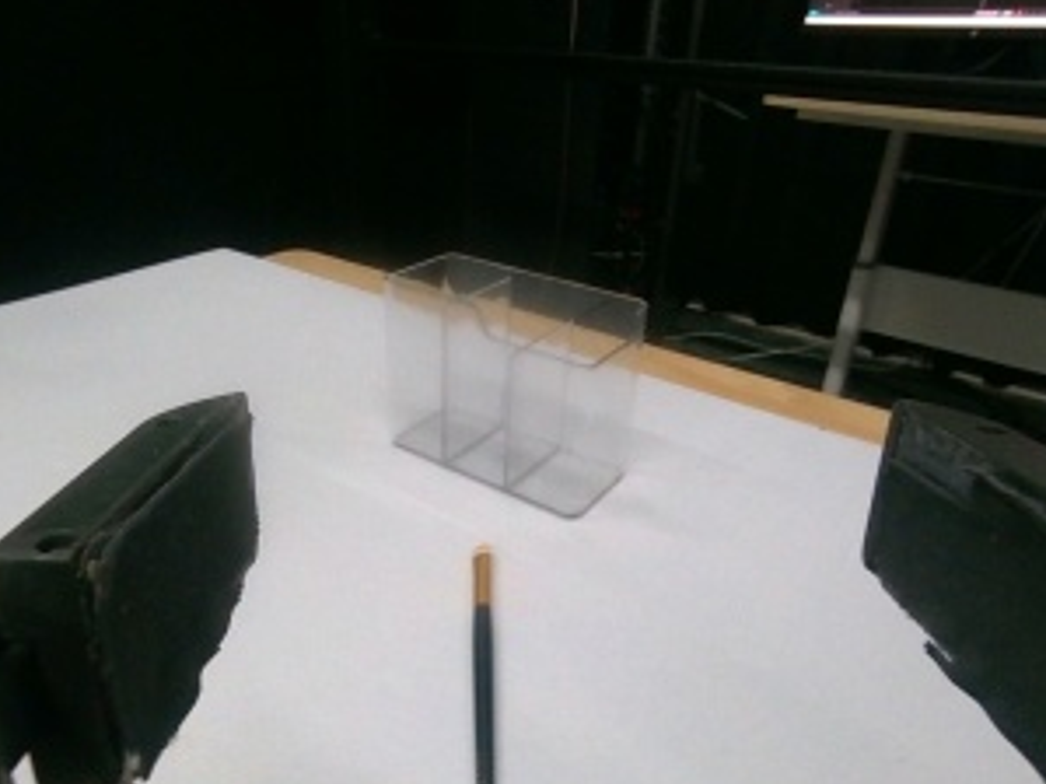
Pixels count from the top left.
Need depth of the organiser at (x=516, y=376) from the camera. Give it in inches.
14.7 in.
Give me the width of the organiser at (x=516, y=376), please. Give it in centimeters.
13.4 cm.
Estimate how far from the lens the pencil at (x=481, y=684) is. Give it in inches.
11.4 in.
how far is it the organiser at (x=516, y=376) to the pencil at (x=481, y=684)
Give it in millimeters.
147 mm.
